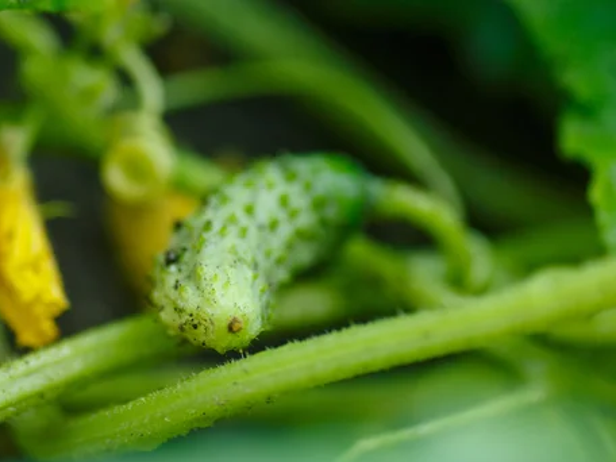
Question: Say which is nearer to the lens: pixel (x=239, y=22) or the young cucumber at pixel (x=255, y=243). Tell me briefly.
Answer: It looks like the young cucumber at pixel (x=255, y=243) is nearer.

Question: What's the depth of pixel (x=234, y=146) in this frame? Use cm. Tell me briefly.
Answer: It's about 46.3 cm away.

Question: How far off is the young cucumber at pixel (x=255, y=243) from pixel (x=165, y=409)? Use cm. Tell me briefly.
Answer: The distance is about 4.1 cm.

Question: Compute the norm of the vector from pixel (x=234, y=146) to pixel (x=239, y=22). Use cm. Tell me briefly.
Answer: approx 4.3 cm

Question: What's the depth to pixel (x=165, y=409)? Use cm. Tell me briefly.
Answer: It's roughly 28.3 cm from the lens.

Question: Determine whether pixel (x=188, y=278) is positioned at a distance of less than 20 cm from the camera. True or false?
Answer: False

